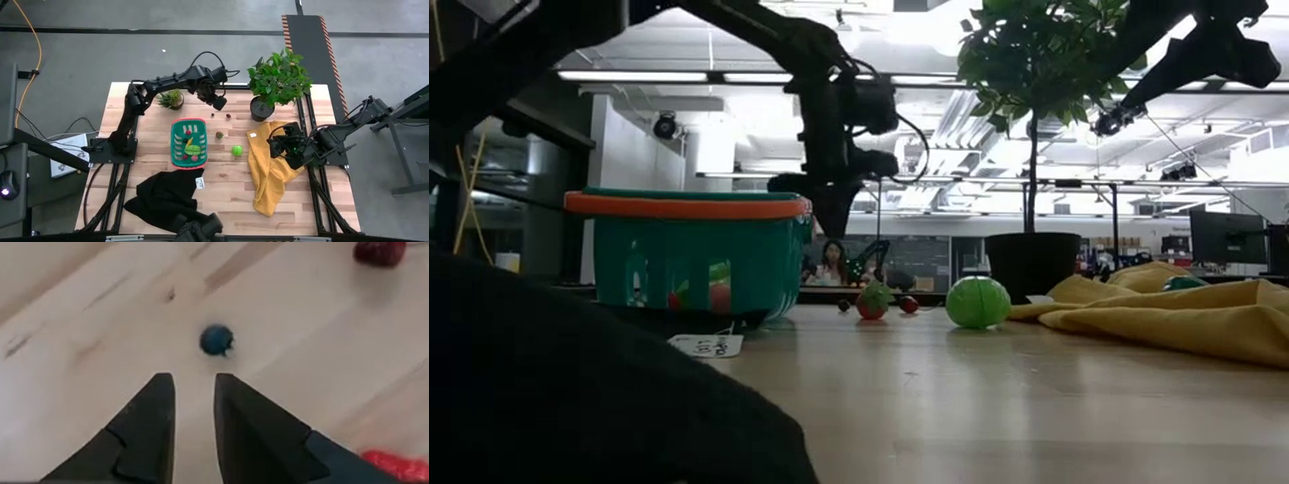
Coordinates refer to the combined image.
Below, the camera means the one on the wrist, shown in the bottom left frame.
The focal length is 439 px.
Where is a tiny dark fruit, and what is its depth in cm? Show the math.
Position in the image: (217, 339)
Edges: (199, 339), (233, 339)
Size in pixels = 233 - 199 = 34 px
Actual size ≈ 1.6 cm
Depth = focal length × actual size / size in pixels = 439 × 1.6 / 34 = 20.7 cm
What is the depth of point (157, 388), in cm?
9.5
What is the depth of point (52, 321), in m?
0.20
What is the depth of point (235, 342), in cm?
20.5
